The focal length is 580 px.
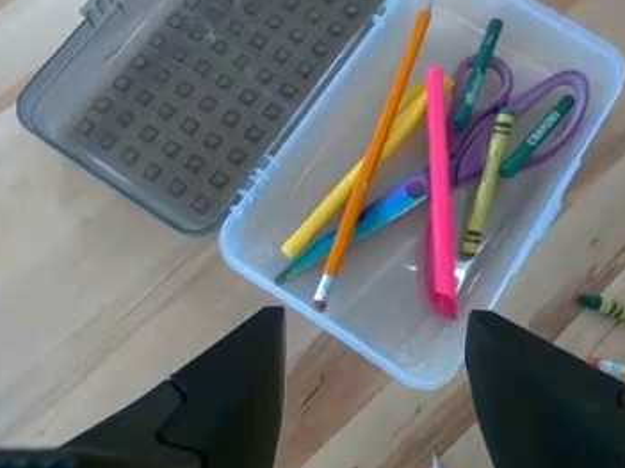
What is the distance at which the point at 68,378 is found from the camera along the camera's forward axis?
0.997ft

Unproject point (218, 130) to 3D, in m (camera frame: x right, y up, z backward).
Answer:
(-0.054, 0.060, -0.337)

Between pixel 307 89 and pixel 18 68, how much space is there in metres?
0.18

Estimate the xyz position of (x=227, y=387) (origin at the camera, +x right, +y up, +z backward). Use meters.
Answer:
(-0.011, -0.019, -0.074)

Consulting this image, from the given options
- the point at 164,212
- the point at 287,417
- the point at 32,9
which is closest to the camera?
the point at 287,417

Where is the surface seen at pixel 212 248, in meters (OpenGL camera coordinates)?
(-0.055, -0.008, -0.321)

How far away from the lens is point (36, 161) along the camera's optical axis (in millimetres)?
338

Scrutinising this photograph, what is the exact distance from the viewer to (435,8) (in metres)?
0.35

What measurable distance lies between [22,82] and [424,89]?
241mm

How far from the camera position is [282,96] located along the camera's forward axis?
34.3cm

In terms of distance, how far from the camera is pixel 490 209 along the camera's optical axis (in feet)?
1.04

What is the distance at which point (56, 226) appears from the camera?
327 mm

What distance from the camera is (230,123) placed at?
1.111 feet

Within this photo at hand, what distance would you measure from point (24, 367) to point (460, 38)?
309 millimetres

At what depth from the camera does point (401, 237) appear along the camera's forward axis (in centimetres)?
31.8

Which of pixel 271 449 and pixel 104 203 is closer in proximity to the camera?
pixel 271 449

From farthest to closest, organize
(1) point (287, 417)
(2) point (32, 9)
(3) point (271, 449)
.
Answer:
(2) point (32, 9) > (1) point (287, 417) > (3) point (271, 449)

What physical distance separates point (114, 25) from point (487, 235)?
247 mm

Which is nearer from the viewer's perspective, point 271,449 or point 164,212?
point 271,449

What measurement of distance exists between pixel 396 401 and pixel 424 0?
9.16 inches

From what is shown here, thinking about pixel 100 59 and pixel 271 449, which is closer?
pixel 271 449

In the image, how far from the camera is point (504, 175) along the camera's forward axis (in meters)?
0.32

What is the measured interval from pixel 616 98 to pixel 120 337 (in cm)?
31.8
